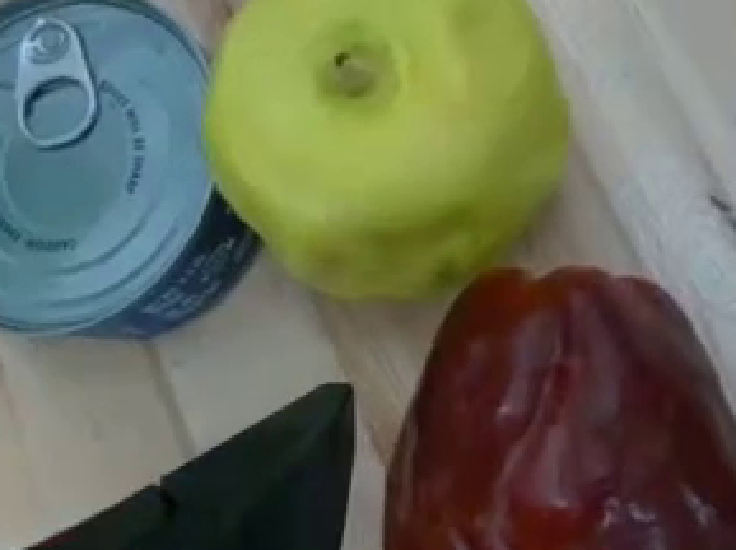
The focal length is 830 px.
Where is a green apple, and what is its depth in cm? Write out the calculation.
Position in the image: (388, 118)
Edges: (240, 216), (536, 18)
Apparent span = √((536 − 240)² + (216 − 18)²) = 356 px
Physical span ≈ 6.9 cm
Distance = focal length × physical span / apparent span = 830 × 6.9 / 356 = 16.1 cm
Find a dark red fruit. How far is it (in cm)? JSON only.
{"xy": [569, 500], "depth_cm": 12.4}
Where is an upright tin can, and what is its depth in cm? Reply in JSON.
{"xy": [62, 159], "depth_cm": 20.0}
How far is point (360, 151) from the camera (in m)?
0.150
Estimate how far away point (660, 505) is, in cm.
12.4
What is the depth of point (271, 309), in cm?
21.6
